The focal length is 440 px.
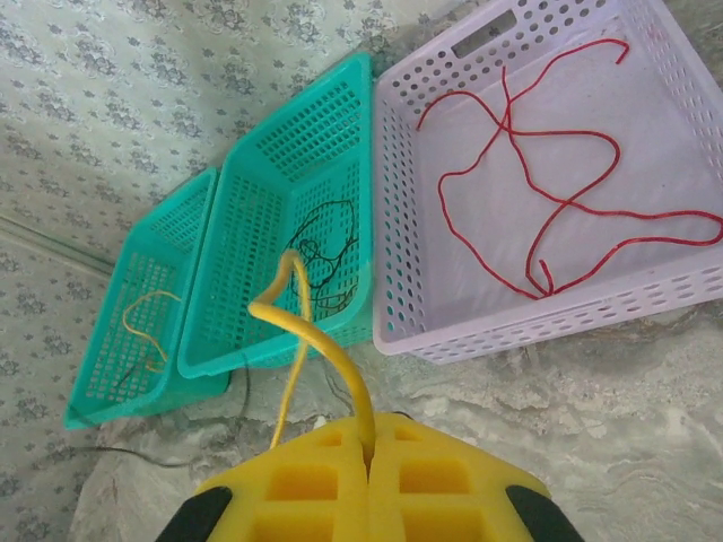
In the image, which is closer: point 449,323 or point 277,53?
point 449,323

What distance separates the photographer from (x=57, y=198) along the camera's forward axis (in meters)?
0.759

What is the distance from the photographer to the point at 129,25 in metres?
0.511

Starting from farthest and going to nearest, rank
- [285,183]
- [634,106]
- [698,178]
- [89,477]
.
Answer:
1. [89,477]
2. [285,183]
3. [634,106]
4. [698,178]

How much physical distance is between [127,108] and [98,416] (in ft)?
1.345

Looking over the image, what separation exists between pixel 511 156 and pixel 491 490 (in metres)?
0.420

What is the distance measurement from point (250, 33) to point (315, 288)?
31.4cm

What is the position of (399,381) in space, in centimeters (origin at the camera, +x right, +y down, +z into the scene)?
(3.4, 10.2, 41.1)

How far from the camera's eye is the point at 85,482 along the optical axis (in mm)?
707

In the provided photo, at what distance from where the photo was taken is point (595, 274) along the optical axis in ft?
1.098

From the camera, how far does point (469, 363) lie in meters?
0.373

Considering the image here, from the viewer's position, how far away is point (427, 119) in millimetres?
532

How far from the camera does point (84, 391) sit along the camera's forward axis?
24.56 inches

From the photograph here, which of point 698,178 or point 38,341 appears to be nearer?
point 698,178

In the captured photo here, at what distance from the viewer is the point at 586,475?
11.26 inches

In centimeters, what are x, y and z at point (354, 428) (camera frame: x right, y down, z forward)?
(-0.2, 3.0, 8.3)

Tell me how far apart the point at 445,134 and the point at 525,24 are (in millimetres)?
133
